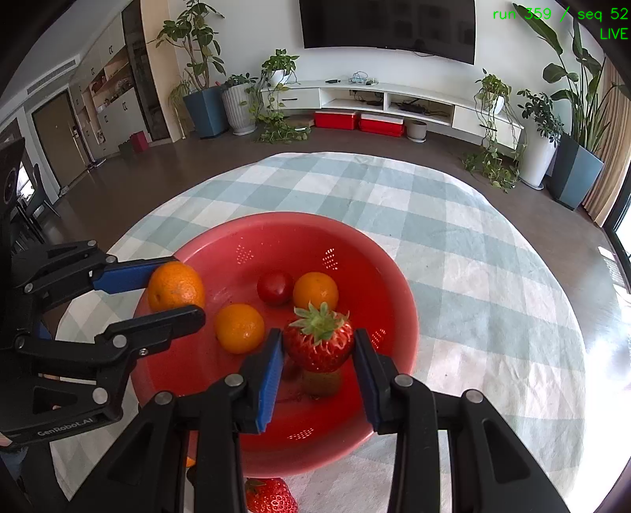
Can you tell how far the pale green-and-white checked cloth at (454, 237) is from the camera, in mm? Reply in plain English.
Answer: Looking through the camera, the pale green-and-white checked cloth at (454, 237) is about 244 millimeters away.
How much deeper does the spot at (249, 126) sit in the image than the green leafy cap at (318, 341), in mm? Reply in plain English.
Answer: The spot at (249, 126) is more remote from the camera than the green leafy cap at (318, 341) by 2110 millimeters.
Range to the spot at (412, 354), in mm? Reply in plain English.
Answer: The distance between the camera and the spot at (412, 354) comes out to 116 millimeters.
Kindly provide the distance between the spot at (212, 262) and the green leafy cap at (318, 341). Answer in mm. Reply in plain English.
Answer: The estimated distance from the green leafy cap at (318, 341) to the spot at (212, 262) is 136 millimeters.
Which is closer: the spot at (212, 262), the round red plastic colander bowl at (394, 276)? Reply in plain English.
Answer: Comparing the spot at (212, 262) with the round red plastic colander bowl at (394, 276), the nearer to the camera is the round red plastic colander bowl at (394, 276).
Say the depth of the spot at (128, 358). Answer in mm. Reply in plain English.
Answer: The distance between the lens and the spot at (128, 358) is 71 millimeters.
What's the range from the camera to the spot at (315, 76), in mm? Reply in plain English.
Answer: The distance between the camera and the spot at (315, 76) comes out to 1918 millimeters.
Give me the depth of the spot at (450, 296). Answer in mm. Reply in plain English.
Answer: Measured from the camera, the spot at (450, 296) is 196 millimeters away.
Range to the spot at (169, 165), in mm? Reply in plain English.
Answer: Measured from the camera, the spot at (169, 165) is 1945 millimeters away.
